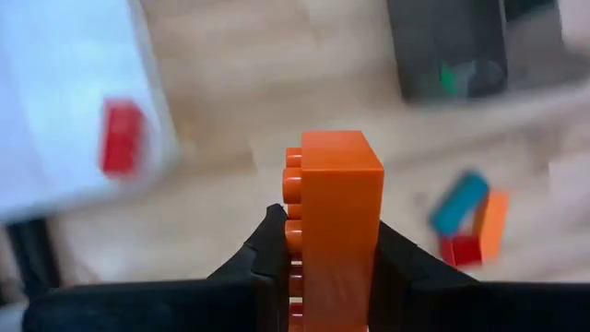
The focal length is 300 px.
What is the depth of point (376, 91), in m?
0.309
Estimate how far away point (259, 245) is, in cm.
7.5
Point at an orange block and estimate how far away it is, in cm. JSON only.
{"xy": [492, 211], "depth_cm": 31.3}
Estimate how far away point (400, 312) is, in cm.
6.5
